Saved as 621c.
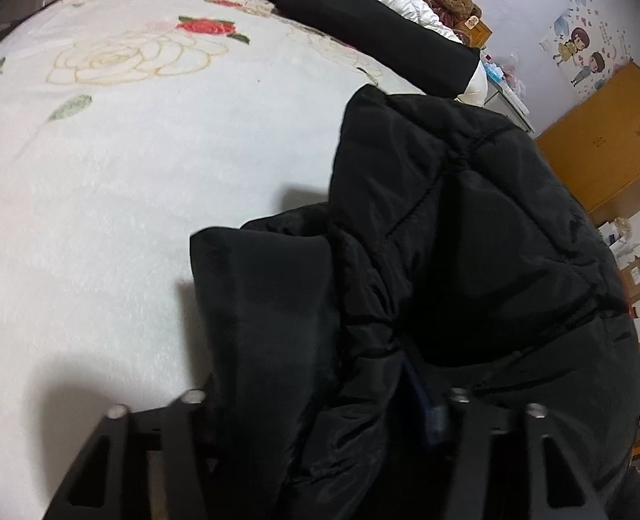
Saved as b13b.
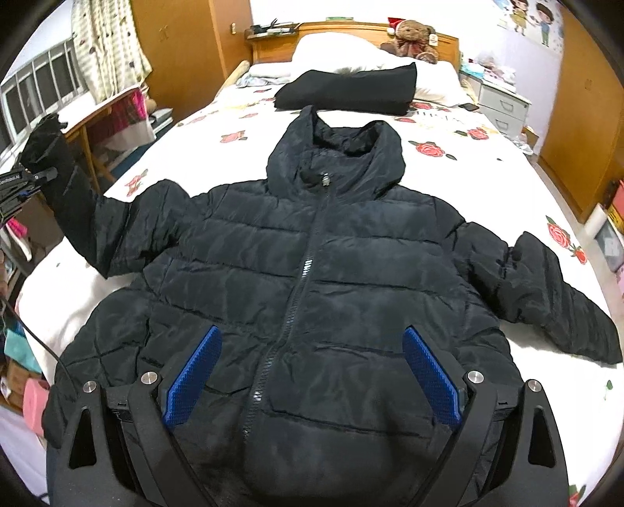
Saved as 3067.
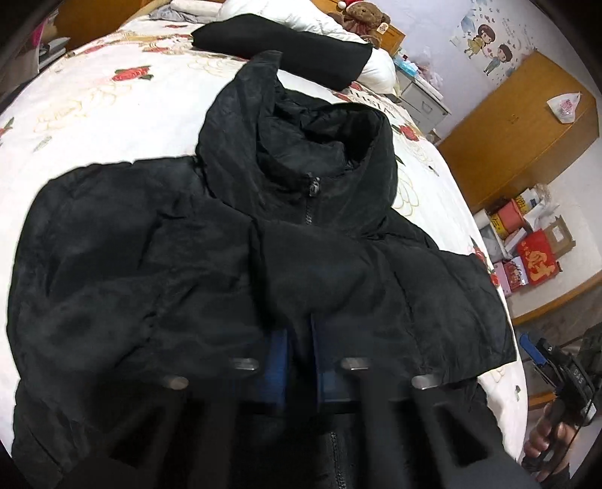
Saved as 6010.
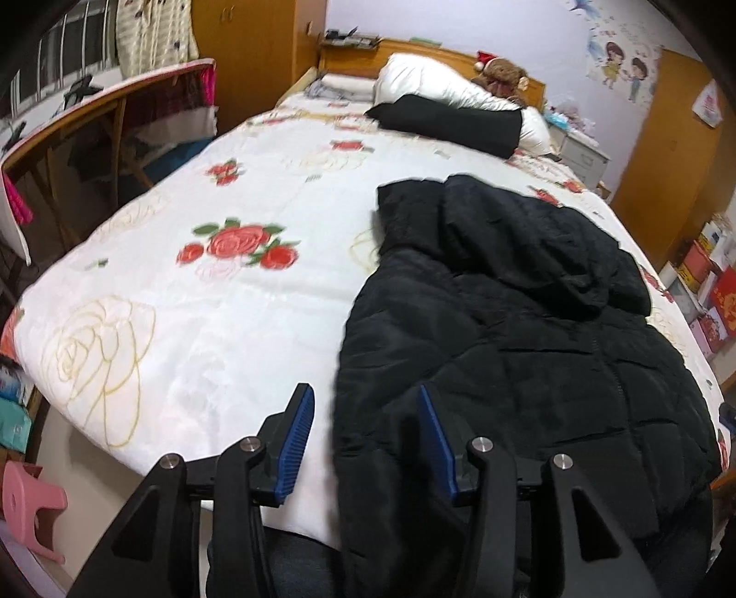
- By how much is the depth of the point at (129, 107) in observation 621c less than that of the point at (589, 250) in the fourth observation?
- 145 millimeters
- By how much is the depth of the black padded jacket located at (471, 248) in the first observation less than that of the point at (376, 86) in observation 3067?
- 692 millimeters
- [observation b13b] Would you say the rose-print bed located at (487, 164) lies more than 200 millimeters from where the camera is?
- yep
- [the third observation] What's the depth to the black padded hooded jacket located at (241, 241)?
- roughly 142 millimeters
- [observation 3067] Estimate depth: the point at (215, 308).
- roughly 118 millimeters
